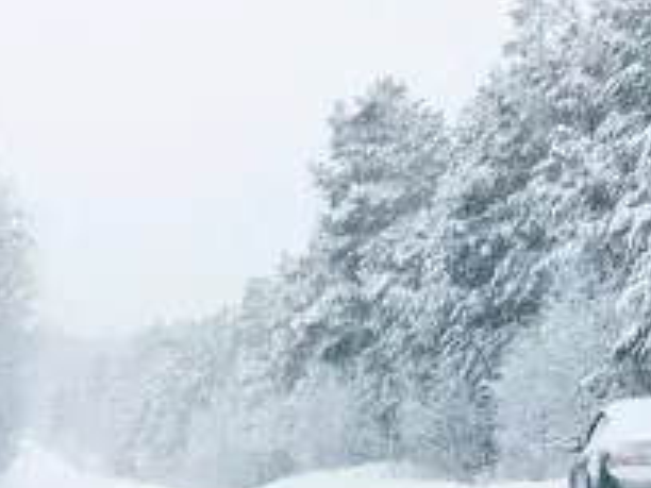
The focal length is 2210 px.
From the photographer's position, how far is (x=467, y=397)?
66480mm

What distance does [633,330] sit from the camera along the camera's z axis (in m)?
48.0

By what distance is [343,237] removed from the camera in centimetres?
7294

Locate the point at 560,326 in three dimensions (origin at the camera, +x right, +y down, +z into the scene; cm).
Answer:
(584, 207, 5488)

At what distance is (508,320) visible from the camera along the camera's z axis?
208 feet

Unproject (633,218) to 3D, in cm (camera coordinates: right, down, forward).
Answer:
(691, -57, 4933)

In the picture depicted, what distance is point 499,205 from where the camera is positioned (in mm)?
63099

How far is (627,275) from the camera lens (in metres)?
51.8

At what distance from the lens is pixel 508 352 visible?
58564 millimetres

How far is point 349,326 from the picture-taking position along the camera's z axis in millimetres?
73549

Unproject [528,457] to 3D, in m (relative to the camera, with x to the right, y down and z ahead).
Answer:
(5.27, 5.57, 57.34)

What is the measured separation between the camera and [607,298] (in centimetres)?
5275
